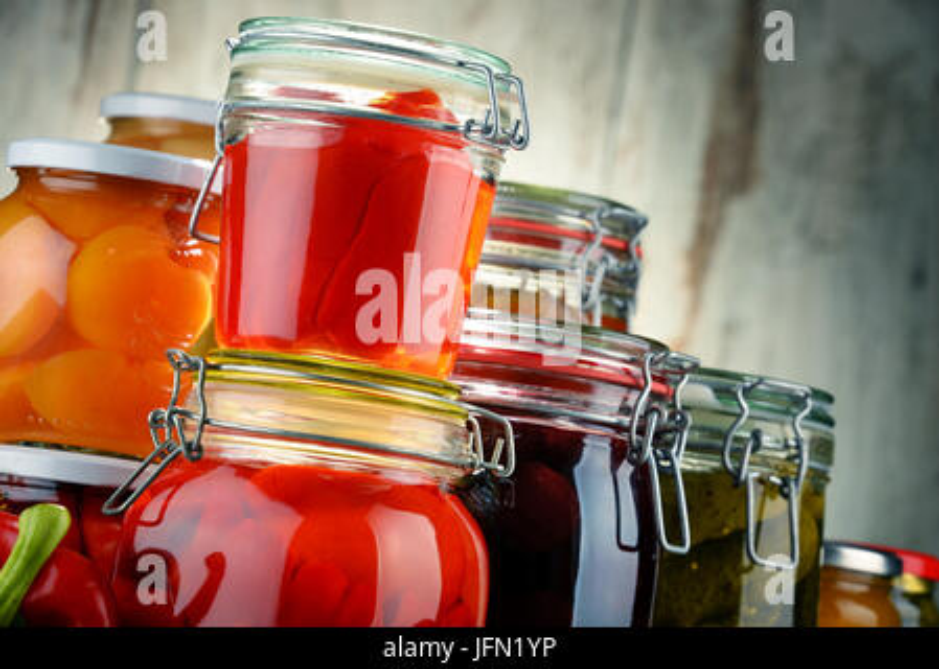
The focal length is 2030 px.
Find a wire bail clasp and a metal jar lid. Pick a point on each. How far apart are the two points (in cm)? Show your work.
Wire bail clasp: pixel (663, 452), depth ≈ 81.0 cm
Metal jar lid: pixel (109, 162), depth ≈ 78.6 cm
Gap in the image plane ≈ 24.5 cm
Depth gap = 81.0 - 78.6 = 2.4 cm
Total distance = sqrt(gap in the image plane^2 + depth gap^2) = sqrt(24.5^2 + 2.4^2) = 24.6 cm
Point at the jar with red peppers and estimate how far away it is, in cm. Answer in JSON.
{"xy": [306, 498], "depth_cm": 66.6}
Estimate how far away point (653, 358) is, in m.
0.799
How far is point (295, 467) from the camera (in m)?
0.679
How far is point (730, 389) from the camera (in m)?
0.876
